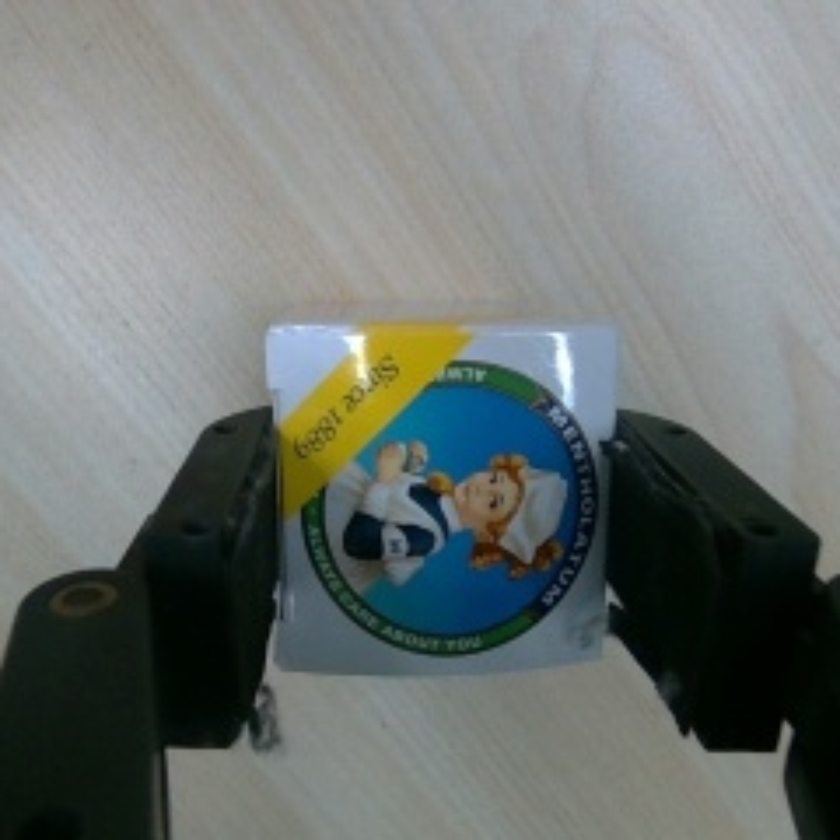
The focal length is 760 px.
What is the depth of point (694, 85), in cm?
14.8
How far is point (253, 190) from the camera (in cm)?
14.8
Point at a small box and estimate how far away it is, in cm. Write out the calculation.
Location: (442, 414)
Opposite edges: (442, 323), (442, 670)
Span in the image = 670 - 323 = 347 px
Real span: about 4.2 cm
Distance = focal length * real span / span in the image = 760 * 4.2 / 347 = 9.2 cm
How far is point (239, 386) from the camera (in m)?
0.155
